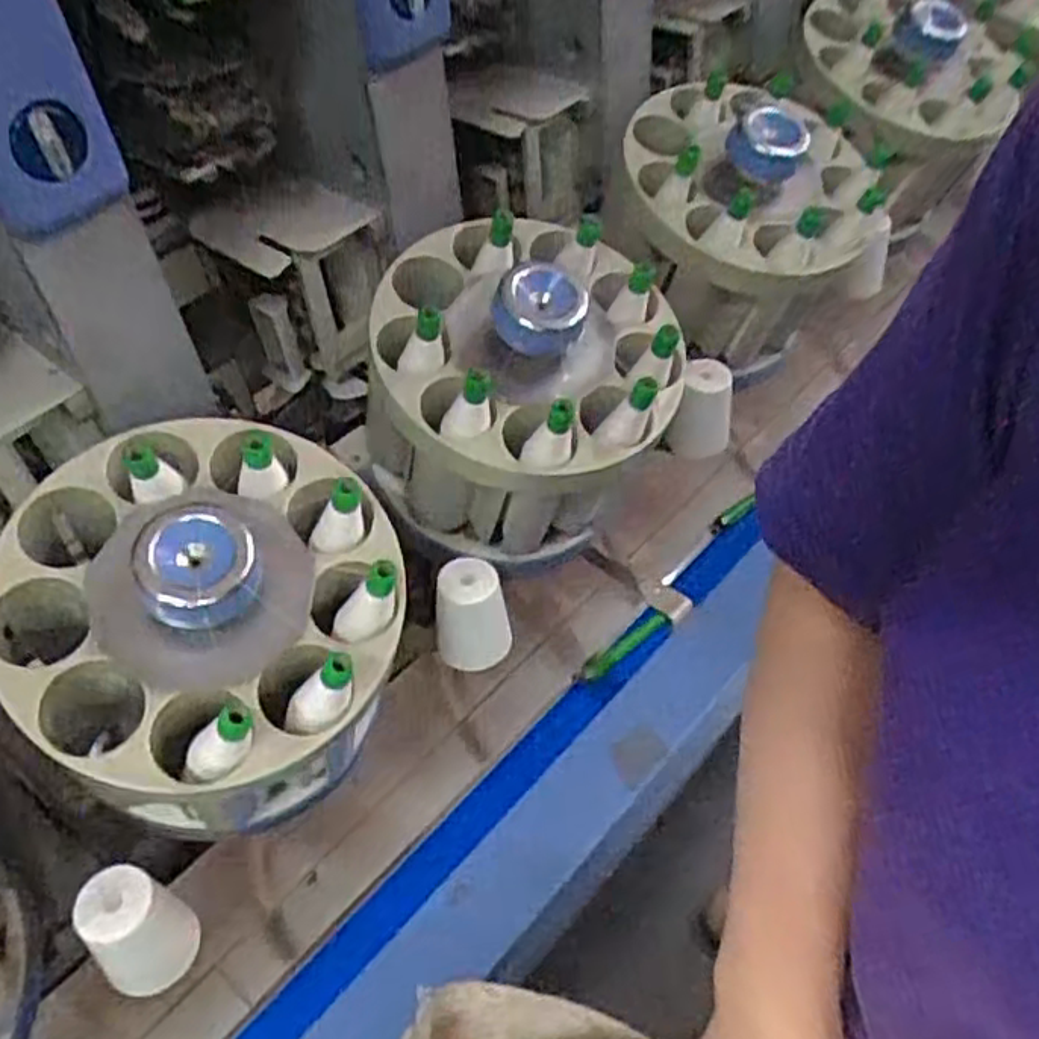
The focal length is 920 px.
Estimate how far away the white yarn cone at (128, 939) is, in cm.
57.3
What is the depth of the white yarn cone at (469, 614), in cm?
73.8
